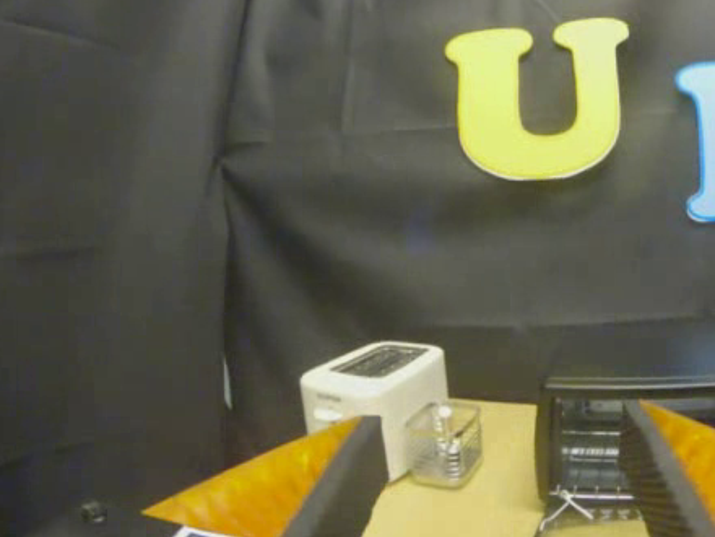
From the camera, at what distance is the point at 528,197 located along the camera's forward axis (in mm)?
871

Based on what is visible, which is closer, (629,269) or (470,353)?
(629,269)

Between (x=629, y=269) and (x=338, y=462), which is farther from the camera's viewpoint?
(x=629, y=269)

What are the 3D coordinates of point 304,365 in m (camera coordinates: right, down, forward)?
(-0.119, 0.235, 1.097)

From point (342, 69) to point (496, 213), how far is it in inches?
18.97

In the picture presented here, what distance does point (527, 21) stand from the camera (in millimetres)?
852

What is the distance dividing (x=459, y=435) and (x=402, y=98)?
70.7 cm

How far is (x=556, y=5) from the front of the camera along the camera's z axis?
2.702 ft

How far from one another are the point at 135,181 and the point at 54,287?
0.271m

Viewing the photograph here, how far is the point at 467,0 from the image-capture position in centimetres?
90.7

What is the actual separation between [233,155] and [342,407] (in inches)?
27.45

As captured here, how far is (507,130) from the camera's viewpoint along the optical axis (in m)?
0.874

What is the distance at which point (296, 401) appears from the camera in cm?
111.8

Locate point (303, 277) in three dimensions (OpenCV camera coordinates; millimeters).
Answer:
(-115, 24, 1088)

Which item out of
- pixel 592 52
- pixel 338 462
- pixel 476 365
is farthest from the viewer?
pixel 476 365

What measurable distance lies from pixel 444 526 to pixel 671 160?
2.431ft

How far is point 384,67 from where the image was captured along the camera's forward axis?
0.985 m

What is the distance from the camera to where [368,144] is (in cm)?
100.0

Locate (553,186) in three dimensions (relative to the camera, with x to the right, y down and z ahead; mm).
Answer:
(340, -159, 849)

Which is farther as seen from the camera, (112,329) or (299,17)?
(299,17)

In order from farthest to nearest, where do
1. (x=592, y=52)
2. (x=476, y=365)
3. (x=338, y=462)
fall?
1. (x=476, y=365)
2. (x=592, y=52)
3. (x=338, y=462)

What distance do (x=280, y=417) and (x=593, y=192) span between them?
2.812 feet

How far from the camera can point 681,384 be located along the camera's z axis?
1.433 ft
